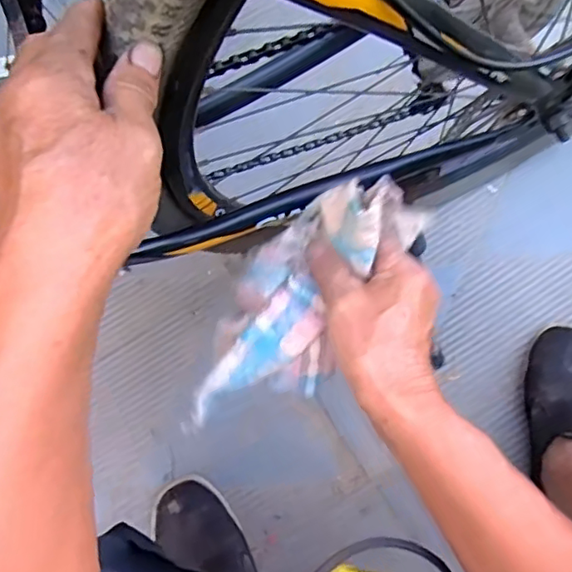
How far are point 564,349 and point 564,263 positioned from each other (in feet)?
0.52

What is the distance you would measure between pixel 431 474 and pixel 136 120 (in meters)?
0.24

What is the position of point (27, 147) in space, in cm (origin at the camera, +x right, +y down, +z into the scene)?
(-9.7, -5.2, 22.0)

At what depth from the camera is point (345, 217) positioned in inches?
13.86

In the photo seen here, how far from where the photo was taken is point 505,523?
31.1cm

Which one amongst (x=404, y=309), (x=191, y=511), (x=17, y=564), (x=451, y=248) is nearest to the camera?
(x=17, y=564)

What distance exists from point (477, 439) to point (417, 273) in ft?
0.34

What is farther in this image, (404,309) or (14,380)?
(404,309)

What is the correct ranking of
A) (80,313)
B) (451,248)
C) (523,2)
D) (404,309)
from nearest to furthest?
(80,313)
(404,309)
(523,2)
(451,248)

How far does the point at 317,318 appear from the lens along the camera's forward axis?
0.39 meters

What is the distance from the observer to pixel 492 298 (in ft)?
2.37

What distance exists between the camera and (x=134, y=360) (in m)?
0.69

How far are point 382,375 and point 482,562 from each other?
0.369 ft

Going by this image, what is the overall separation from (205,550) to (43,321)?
0.48m

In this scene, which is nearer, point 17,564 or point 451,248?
point 17,564

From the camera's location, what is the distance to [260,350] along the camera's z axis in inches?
15.20

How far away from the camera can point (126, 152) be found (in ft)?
0.76

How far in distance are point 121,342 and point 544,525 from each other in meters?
0.52

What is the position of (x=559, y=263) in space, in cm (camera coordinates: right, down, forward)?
(35.6, -2.9, 76.5)

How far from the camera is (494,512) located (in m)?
0.31

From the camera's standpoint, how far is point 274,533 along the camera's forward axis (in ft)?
2.18

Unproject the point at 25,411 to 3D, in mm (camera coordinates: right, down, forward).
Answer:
(-86, 41, 195)

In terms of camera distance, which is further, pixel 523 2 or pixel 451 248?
pixel 451 248
